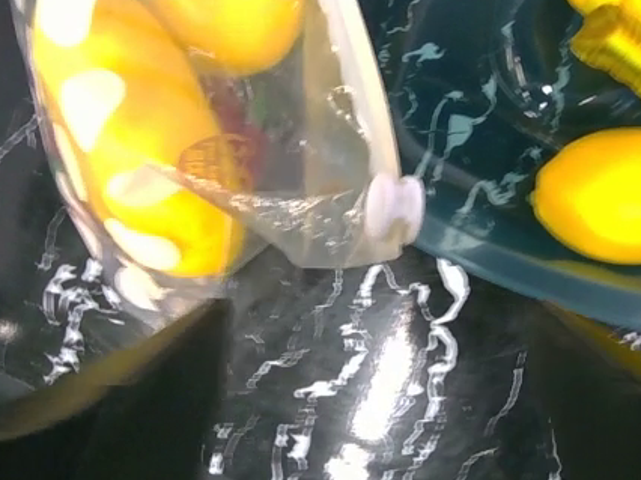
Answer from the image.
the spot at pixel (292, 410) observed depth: 367 mm
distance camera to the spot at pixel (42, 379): 399 mm
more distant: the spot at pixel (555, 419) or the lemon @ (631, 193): the lemon @ (631, 193)
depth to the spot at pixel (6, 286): 399 mm
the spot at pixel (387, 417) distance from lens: 356 mm
